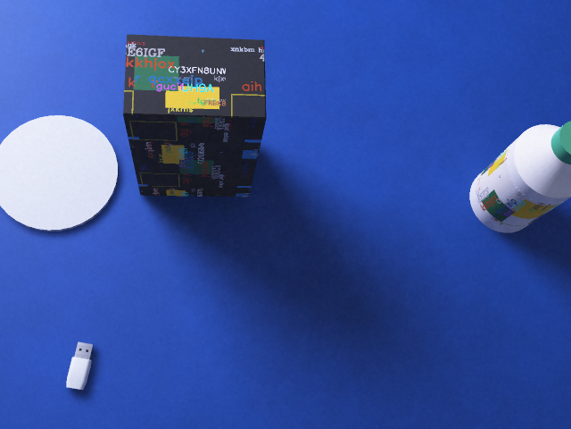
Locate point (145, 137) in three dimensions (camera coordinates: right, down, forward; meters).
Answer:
(-0.096, -0.053, 0.484)

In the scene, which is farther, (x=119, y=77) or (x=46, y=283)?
(x=119, y=77)

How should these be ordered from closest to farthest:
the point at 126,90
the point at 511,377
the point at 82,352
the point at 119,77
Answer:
1. the point at 126,90
2. the point at 82,352
3. the point at 511,377
4. the point at 119,77

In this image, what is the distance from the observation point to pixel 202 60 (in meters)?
0.47

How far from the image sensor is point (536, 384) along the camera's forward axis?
0.59 meters

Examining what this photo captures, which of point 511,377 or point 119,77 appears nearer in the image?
point 511,377

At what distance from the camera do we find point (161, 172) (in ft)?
1.80

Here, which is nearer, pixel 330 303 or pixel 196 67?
pixel 196 67

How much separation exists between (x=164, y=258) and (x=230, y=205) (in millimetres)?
73

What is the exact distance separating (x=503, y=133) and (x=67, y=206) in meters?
0.40

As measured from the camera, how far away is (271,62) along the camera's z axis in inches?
25.69

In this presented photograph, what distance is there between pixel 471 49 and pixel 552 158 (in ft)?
0.66

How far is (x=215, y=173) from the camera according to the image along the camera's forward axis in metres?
0.55

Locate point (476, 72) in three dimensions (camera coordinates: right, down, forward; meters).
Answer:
(0.184, -0.136, 0.677)

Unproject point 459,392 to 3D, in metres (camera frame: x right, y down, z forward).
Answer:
(0.143, 0.147, 0.578)

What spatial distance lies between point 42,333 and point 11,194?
11.9cm

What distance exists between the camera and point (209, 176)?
0.56m

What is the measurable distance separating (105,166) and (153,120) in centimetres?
15.4

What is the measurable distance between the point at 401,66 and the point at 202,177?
0.773 ft

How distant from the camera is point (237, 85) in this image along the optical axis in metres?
0.47

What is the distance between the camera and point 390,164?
635mm

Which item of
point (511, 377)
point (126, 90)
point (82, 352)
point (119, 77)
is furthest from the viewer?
point (119, 77)

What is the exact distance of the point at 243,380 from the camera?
1.837 ft
